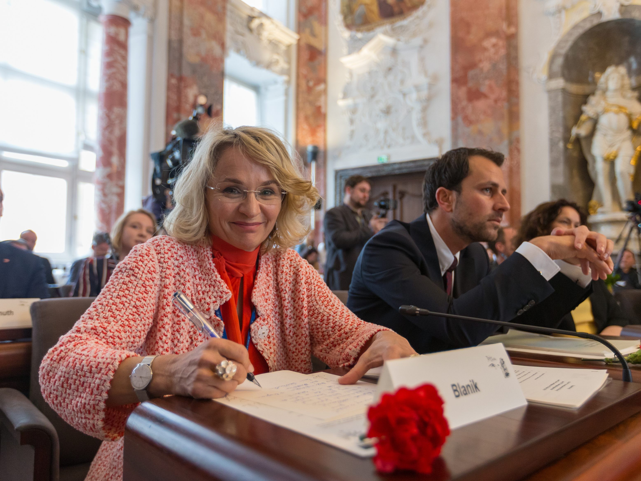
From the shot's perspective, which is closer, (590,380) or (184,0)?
(590,380)

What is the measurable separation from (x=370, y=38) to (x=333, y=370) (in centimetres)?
880

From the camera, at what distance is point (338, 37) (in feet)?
30.9

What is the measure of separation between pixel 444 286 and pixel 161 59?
20.5 ft

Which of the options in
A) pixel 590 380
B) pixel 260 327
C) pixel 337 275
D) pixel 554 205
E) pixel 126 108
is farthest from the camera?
pixel 126 108

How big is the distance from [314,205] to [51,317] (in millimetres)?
848

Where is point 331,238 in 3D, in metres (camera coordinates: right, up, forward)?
(0.10, 0.02, 4.27)

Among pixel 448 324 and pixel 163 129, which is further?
pixel 163 129

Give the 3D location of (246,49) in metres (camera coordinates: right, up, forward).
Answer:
(-1.27, 3.26, 8.24)

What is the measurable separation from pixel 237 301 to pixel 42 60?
6.72 m

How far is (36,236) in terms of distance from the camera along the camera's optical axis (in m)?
4.62

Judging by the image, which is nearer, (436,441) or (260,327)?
(436,441)

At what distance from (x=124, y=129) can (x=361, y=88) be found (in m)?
4.56

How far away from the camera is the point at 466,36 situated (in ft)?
25.0

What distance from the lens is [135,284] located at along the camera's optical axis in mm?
1072

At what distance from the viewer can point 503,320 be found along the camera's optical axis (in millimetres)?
1406

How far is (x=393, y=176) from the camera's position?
8.74 metres

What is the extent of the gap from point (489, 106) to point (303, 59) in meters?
3.73

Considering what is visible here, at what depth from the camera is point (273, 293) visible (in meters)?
1.34

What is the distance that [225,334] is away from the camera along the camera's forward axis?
1214 millimetres

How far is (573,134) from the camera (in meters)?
7.02

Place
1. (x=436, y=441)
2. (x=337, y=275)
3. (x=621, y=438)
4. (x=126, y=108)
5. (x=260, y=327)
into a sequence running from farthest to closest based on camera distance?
(x=126, y=108) > (x=337, y=275) > (x=260, y=327) > (x=621, y=438) > (x=436, y=441)

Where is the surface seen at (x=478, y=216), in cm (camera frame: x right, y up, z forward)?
(57, 8, 173)
